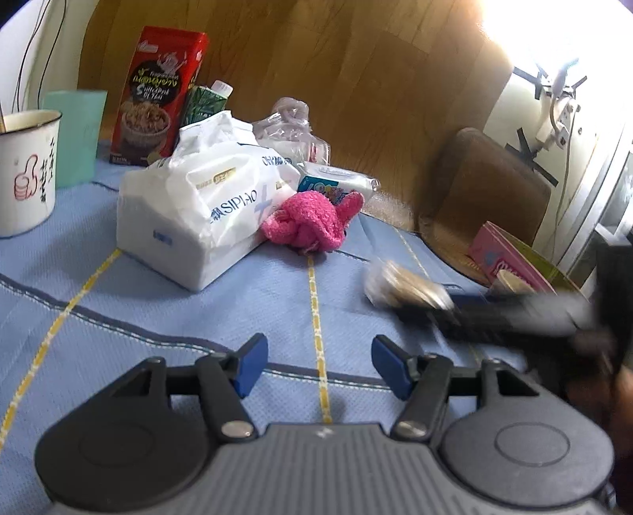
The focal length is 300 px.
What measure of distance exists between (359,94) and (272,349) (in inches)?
16.25

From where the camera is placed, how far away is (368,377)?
0.552ft

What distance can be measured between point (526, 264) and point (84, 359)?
473mm

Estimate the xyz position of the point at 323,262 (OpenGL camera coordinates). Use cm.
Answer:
(-0.1, 0.7, -26.4)

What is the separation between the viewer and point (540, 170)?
50.9cm

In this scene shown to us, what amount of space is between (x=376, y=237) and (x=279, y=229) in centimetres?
17.7

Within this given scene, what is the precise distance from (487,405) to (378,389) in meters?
0.11

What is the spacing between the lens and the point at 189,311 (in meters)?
0.16

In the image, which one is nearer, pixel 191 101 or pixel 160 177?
pixel 160 177

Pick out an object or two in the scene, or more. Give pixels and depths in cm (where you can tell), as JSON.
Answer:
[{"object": "wrapped white sponge pack", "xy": [336, 184], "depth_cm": 33.1}, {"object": "swab bag", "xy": [399, 285]}, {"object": "pink knitted cloth", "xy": [312, 222], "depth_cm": 23.5}, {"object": "pink tin box", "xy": [510, 266]}, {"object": "white mug", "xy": [27, 170]}, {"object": "red carton", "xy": [158, 95], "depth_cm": 25.9}]

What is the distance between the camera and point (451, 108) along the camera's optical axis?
1.392 ft

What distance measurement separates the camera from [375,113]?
1.387 ft

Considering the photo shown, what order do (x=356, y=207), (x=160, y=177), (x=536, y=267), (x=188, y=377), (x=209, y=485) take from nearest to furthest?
(x=209, y=485), (x=188, y=377), (x=160, y=177), (x=356, y=207), (x=536, y=267)

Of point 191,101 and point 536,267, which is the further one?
point 536,267

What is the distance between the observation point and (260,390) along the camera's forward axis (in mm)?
134

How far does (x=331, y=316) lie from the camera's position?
0.20 m

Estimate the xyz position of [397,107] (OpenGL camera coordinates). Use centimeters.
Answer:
(12.0, 26.8, -42.0)

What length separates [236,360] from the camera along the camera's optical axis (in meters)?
0.10
